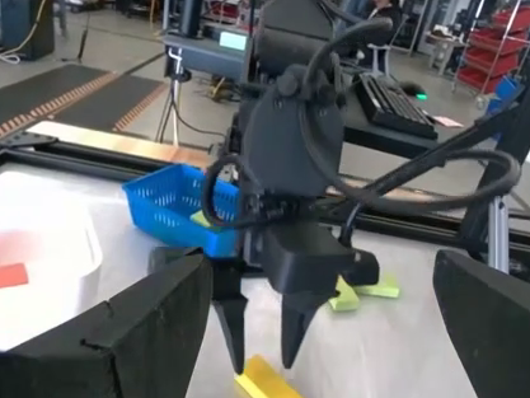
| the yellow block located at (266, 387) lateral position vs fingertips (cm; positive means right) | -3 |
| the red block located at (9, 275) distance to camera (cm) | 37 |
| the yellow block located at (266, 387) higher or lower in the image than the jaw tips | lower |
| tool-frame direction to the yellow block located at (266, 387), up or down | down |
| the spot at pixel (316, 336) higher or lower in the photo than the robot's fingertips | lower |
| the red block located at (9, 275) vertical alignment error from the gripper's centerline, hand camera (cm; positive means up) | -14 |
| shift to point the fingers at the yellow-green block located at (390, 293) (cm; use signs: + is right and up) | 11, -23 |
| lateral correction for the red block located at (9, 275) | left |
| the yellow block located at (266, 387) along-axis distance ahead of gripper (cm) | 17 |
